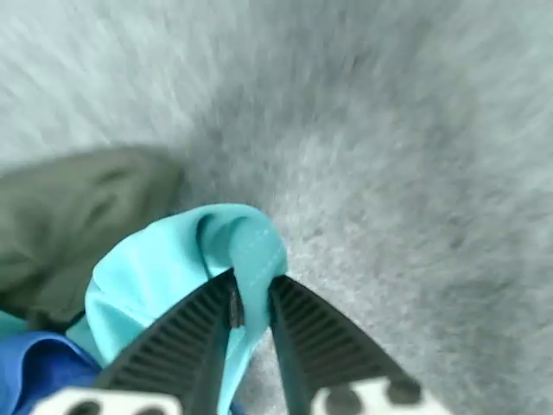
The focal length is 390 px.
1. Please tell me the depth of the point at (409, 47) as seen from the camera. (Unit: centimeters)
The z-distance from the camera to the point at (409, 47) is 16.1 centimetres.
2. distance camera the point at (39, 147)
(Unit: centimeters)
The range from the camera to the point at (39, 147) is 19.6 centimetres.
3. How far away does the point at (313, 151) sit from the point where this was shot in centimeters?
The depth at the point at (313, 151) is 18.2 centimetres.
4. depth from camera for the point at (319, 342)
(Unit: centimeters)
The point at (319, 342) sits 9.0 centimetres from the camera.
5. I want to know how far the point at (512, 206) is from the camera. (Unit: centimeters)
From the viewpoint of this photo, the point at (512, 206) is 19.2 centimetres away.
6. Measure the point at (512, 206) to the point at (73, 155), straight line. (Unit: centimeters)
The actual distance between the point at (512, 206) and the point at (73, 155) is close to 21.6 centimetres.
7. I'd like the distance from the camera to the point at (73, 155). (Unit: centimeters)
Along the camera's viewing axis, the point at (73, 155) is 19.3 centimetres out.
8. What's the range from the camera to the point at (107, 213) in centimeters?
The range from the camera to the point at (107, 213) is 18.9 centimetres.
